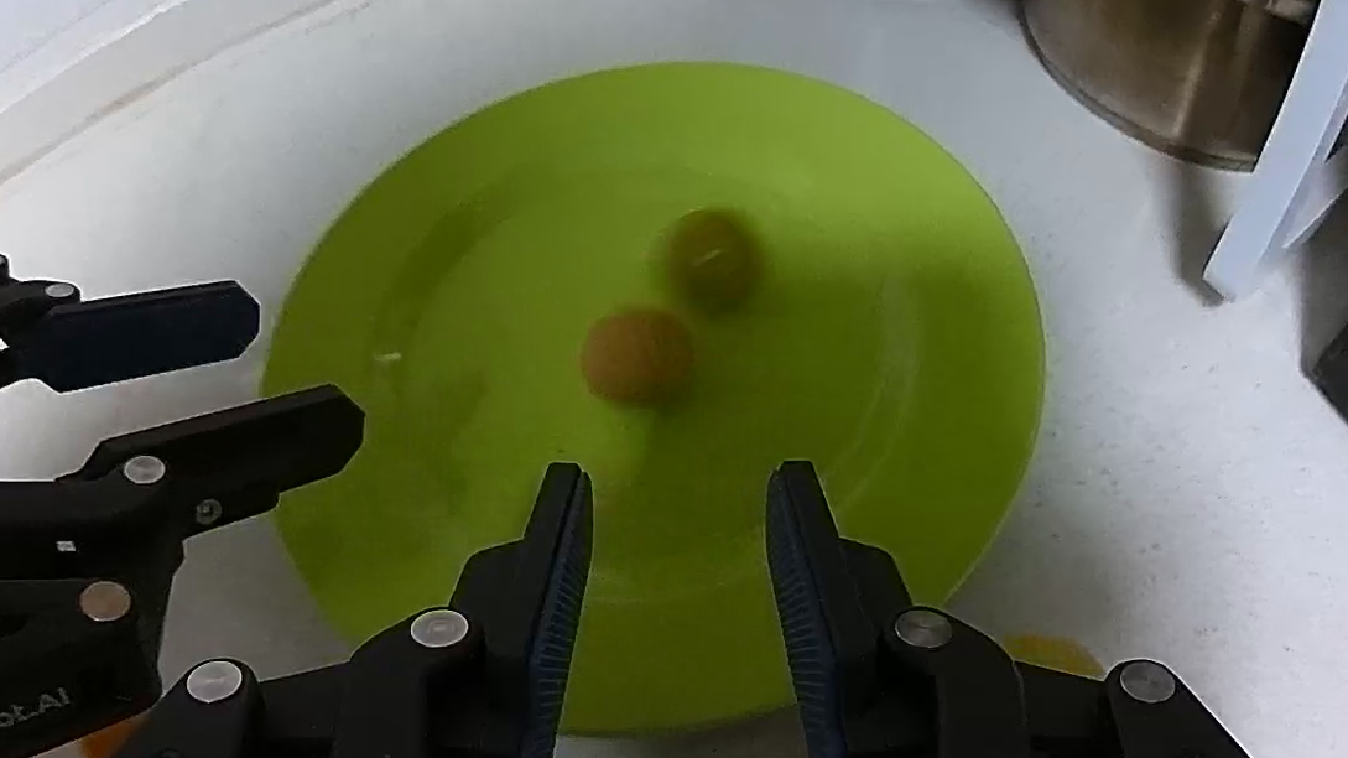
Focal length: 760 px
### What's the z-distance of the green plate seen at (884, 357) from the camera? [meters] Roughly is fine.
The depth is 0.20 m.

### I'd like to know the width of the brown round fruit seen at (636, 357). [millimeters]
That'd be about 30 mm.

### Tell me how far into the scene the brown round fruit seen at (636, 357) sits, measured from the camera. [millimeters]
Somewhere near 198 mm.

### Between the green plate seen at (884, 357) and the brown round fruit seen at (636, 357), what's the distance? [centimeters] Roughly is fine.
7 cm or so.

